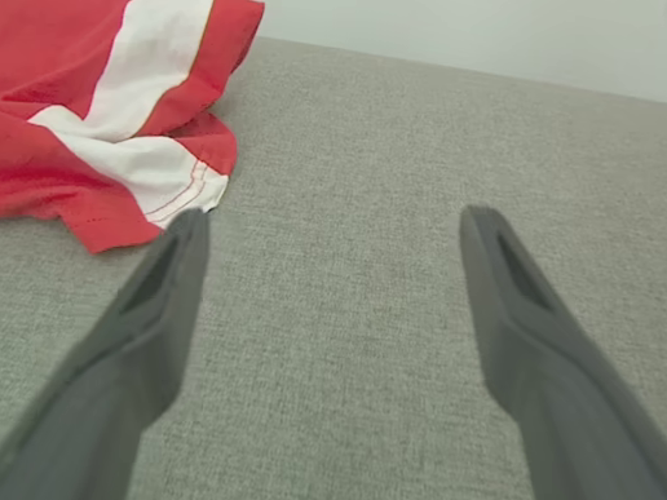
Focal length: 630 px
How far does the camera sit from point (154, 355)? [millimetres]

That's 86 mm.

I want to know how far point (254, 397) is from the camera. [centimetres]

It's roughly 20.8 cm from the lens.

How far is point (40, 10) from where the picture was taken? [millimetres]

Its depth is about 298 mm.

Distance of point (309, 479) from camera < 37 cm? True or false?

True

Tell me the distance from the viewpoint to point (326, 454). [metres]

Depth: 0.197 m.

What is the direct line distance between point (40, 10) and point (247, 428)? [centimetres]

Around 23.1 cm, point to point.

